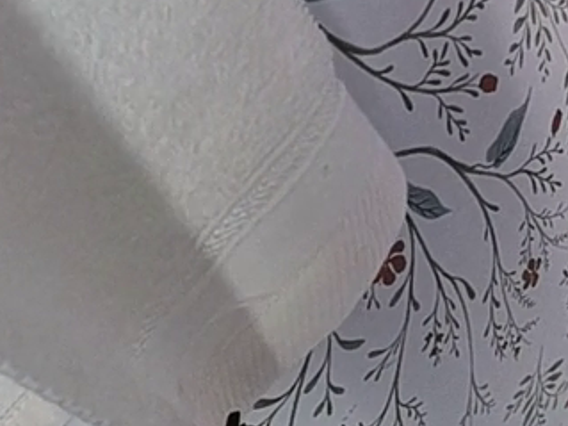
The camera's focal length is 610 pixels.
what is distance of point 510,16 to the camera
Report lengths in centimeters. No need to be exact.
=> 19 centimeters
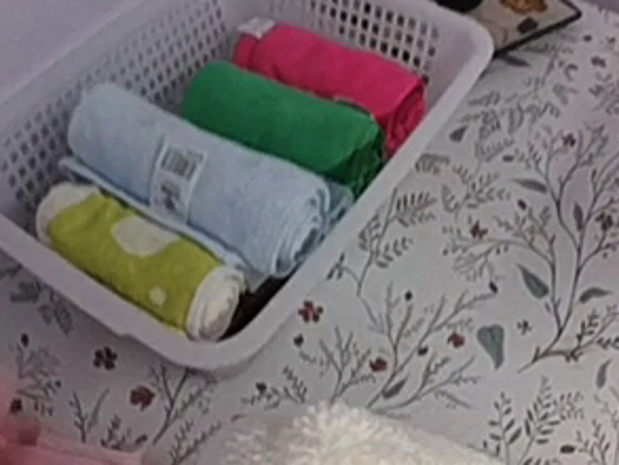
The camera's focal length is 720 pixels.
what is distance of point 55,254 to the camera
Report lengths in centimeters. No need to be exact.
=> 42 centimeters
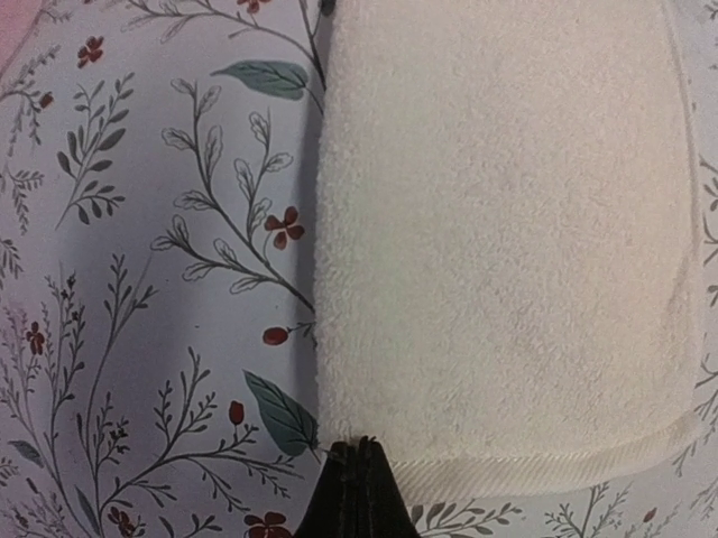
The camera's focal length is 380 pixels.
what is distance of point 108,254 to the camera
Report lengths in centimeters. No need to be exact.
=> 12 centimeters
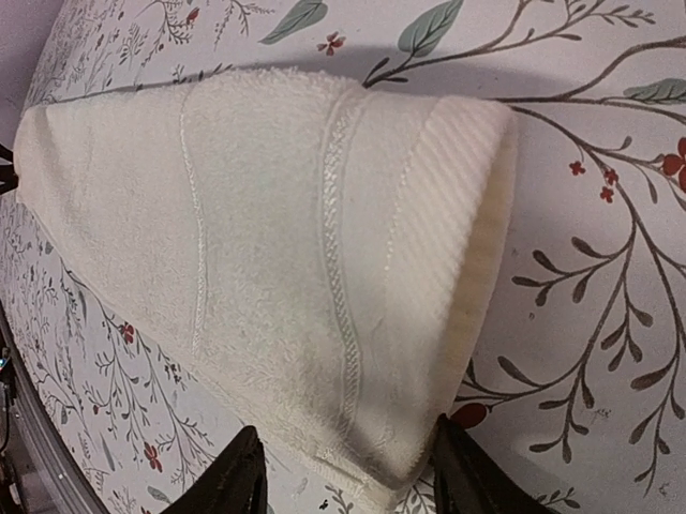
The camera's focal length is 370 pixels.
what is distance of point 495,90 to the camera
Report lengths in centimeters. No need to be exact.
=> 9 centimeters
